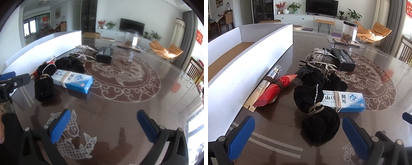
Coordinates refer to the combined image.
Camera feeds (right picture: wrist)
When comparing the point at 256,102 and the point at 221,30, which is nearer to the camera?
the point at 256,102

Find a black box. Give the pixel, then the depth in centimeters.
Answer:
(343, 59), 32.4 centimeters

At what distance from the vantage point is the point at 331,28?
254.1 centimetres

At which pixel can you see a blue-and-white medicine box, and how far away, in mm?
(344, 100), 210 mm

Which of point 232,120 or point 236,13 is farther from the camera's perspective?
point 236,13

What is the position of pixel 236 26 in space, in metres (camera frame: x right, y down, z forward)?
(-2.933, -2.387, 3.020)

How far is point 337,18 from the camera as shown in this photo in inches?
97.87

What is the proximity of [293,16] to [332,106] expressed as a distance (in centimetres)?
307.9

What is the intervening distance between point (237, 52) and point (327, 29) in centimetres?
266.7

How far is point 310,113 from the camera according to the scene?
0.164 m

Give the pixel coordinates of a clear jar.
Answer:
(349, 32)

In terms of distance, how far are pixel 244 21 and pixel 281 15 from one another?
2194 mm

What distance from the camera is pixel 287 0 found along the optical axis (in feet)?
7.607

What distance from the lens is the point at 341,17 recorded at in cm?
243.1

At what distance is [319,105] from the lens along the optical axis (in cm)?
17.3

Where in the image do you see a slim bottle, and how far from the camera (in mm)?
(271, 79), 241 mm

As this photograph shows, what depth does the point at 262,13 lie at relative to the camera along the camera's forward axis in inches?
101.45

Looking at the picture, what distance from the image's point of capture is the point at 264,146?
0.473 ft

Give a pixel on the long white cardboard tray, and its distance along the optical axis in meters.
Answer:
(233, 74), 0.151 meters

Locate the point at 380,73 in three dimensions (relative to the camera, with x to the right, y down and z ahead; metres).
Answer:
(0.303, -0.042, 0.369)

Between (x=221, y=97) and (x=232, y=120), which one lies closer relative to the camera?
(x=221, y=97)

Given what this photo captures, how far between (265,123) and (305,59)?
0.834 ft

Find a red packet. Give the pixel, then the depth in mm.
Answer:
(275,90), 214 mm
